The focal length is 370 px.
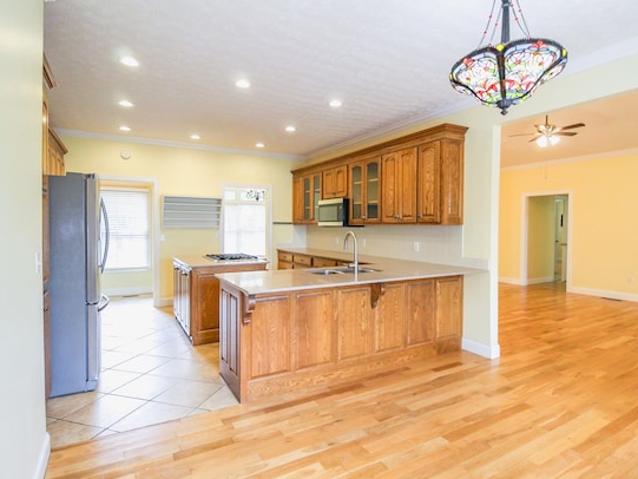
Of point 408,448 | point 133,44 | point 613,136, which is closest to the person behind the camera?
point 408,448

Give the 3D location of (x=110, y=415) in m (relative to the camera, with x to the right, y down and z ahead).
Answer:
(-1.45, 1.22, 2.55)

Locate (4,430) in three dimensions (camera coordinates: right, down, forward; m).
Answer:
(-1.17, 0.71, 1.37)

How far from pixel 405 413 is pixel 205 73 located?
3157mm

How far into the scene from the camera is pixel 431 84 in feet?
11.3

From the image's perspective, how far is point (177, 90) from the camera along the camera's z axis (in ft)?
11.8

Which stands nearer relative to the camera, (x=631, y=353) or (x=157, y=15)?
(x=157, y=15)

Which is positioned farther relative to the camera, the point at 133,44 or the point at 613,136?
the point at 613,136

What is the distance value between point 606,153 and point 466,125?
4.51 m

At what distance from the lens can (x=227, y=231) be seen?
645cm

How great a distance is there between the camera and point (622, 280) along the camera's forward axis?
6.54 metres

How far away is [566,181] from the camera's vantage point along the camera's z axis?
7.26 m

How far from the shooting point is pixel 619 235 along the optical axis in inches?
258

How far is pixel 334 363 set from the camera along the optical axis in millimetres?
3131

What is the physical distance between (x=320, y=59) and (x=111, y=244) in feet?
18.6

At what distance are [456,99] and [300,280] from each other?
100 inches

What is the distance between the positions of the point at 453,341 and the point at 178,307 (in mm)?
3388

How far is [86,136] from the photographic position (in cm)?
527

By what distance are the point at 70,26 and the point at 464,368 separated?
4.09m

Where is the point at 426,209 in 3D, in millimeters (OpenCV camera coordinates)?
(1163, -328, 3999)

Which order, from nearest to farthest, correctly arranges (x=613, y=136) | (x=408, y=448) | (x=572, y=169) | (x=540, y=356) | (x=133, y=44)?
(x=408, y=448) → (x=133, y=44) → (x=540, y=356) → (x=613, y=136) → (x=572, y=169)

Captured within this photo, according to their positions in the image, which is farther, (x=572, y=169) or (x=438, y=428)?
(x=572, y=169)

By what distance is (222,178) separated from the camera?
6274 mm
